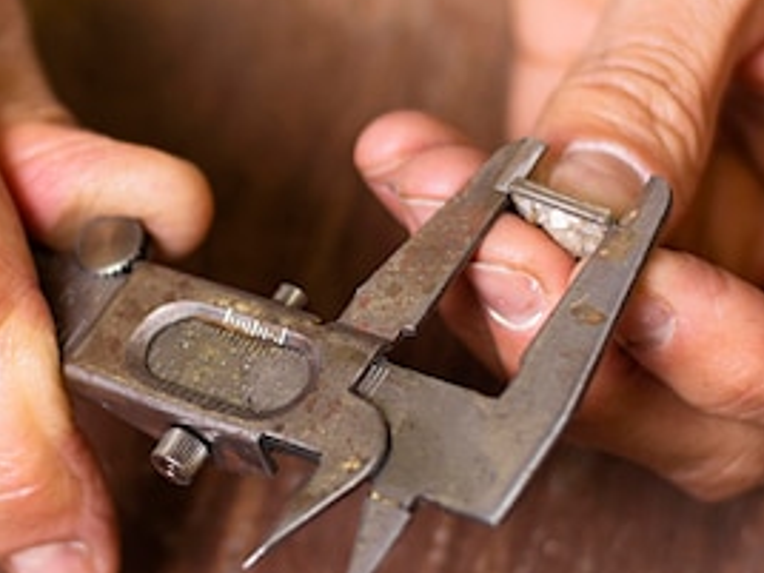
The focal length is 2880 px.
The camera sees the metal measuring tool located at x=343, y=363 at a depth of 14 inches.
